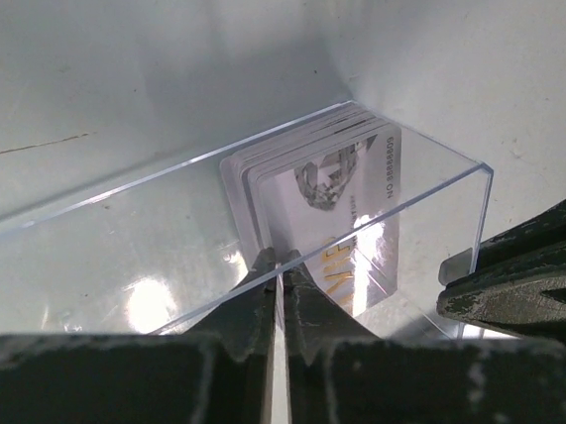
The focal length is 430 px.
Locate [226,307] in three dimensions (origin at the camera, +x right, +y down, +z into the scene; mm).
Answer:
(-12, 21, 94)

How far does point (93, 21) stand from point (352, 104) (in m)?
0.091

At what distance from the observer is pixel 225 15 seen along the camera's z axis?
124 millimetres

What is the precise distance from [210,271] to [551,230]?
120 millimetres

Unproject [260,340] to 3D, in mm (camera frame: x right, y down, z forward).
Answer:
(-4, 23, 76)

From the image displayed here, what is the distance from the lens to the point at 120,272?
0.500ft

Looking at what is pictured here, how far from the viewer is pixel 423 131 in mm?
189

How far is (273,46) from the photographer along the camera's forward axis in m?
0.136

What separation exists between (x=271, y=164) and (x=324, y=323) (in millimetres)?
64

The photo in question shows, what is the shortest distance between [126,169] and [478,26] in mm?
149

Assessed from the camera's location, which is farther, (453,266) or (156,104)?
(453,266)

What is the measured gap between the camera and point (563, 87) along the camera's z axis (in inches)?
8.83

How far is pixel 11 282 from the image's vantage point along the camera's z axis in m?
0.135

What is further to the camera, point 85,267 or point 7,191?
point 85,267

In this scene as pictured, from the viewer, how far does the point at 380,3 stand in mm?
146

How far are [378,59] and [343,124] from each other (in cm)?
3.3

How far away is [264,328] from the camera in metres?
0.083

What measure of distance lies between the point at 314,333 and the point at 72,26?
96 millimetres

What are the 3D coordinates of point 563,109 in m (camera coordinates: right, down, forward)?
(0.157, -0.057, 0.235)

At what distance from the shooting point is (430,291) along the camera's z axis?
25.6 cm

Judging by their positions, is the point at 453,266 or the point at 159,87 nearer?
the point at 159,87
